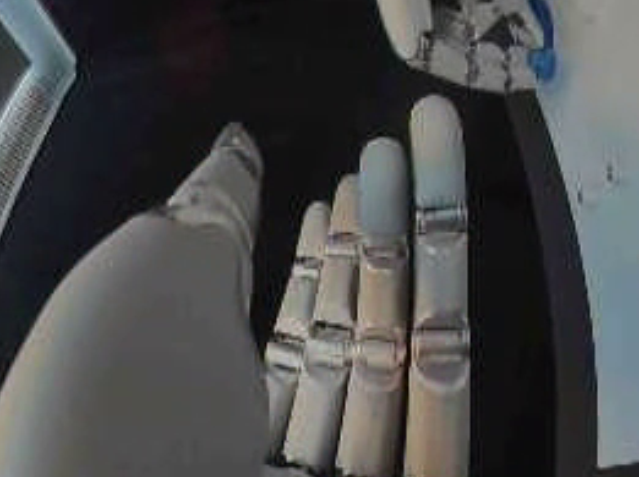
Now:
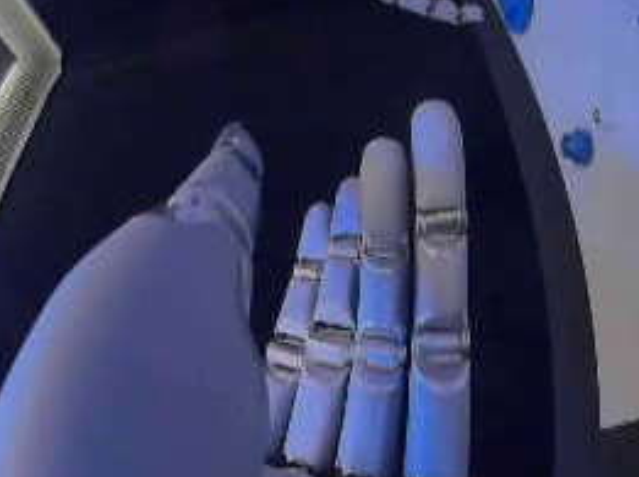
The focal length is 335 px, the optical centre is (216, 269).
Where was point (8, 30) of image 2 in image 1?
[24, 34]
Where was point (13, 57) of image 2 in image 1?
[28, 61]
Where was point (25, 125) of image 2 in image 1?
[39, 129]
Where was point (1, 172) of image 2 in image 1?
[14, 175]
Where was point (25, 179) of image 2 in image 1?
[39, 183]
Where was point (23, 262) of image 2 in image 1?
[36, 267]
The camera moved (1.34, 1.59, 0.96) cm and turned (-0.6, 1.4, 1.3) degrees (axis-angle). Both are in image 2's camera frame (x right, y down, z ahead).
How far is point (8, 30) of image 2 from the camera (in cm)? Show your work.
Match in image 1: (24, 34)
Lens distortion: too large to triangulate
Depth ≈ 130.1 cm
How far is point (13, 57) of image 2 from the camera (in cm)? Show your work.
Match in image 1: (28, 61)
Lens distortion: too large to triangulate
Depth ≈ 134.2 cm
